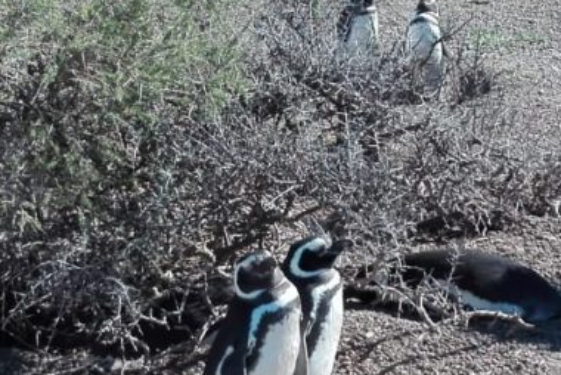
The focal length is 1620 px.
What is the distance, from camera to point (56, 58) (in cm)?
590

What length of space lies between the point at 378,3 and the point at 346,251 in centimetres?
574

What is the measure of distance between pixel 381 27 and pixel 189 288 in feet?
15.7

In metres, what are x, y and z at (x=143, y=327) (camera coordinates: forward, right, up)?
(6.23, -0.53, -0.54)

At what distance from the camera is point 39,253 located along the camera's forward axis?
5965 mm

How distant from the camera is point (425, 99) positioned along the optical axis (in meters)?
6.92

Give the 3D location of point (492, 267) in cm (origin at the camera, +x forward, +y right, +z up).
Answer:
(624, 82, -31)

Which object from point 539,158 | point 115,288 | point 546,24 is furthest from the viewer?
point 546,24

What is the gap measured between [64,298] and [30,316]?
36 centimetres

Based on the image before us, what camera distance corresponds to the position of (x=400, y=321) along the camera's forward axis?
6112 mm

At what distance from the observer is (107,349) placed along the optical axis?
6132 millimetres

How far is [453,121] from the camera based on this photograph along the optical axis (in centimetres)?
666

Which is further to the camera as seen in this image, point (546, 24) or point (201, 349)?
point (546, 24)

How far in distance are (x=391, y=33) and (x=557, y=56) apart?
3.35 ft

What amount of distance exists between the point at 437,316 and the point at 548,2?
5.75m

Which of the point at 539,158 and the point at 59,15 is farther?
the point at 539,158

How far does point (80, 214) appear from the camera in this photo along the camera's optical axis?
19.2ft

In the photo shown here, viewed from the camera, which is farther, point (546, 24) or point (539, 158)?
point (546, 24)

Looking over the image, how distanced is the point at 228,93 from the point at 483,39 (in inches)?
164

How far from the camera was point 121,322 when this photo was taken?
19.3 feet

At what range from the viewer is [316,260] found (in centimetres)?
564

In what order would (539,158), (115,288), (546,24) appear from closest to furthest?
(115,288), (539,158), (546,24)

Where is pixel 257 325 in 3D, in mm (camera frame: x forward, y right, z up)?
(5280, -75, -451)
